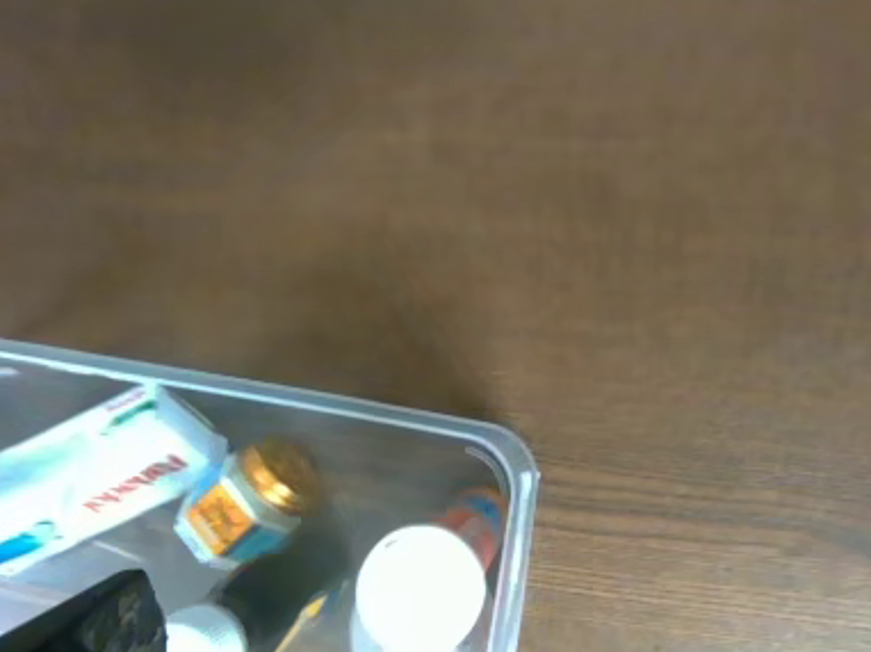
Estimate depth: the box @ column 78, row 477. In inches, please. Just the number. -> 12.3
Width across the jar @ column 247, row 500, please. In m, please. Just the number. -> 0.060
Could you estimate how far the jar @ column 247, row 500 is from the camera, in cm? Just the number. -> 30.8
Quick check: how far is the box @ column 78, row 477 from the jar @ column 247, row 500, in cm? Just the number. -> 7.4
